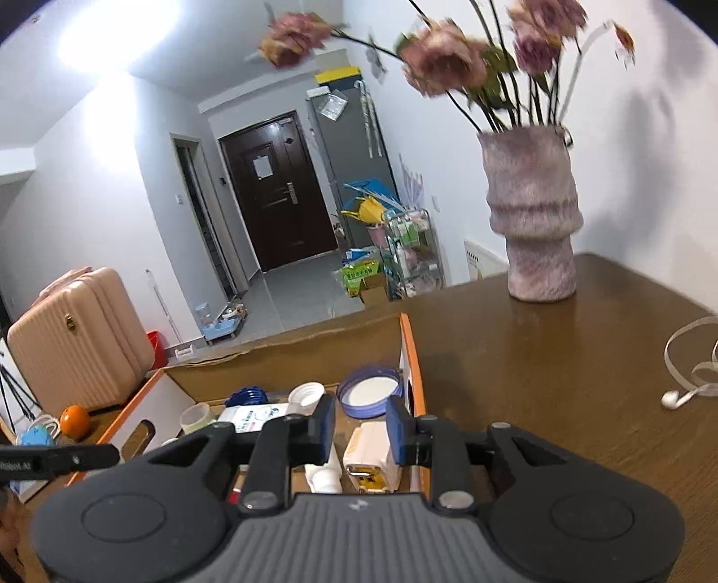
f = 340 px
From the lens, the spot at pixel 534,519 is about 0.05 meters away.
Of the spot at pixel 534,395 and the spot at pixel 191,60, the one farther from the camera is the spot at pixel 191,60.
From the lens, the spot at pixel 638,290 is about 0.36 meters away.
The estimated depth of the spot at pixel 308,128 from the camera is 4.03 meters.
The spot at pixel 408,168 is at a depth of 2.04 meters.
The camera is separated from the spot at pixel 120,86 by 1.76 meters.
